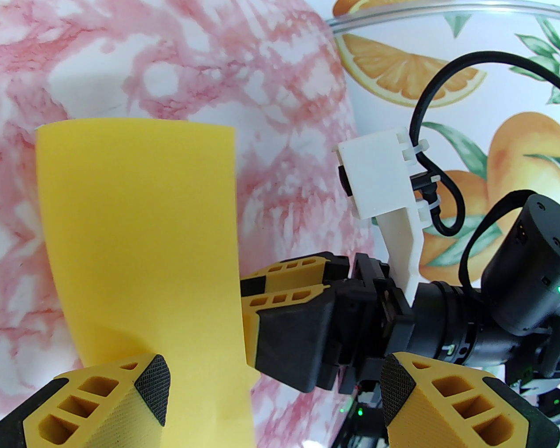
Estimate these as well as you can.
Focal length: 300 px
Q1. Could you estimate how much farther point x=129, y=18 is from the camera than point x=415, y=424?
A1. Roughly 6.3 centimeters farther from the camera.

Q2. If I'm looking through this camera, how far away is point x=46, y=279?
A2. 9.0 centimeters.

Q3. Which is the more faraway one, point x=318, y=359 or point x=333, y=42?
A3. Point x=333, y=42 is deeper.

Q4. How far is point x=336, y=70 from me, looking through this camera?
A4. It's 49.2 centimeters away.

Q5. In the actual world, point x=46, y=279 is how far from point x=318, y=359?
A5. roughly 13.2 centimeters

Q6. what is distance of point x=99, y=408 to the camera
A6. 5.2 centimeters.

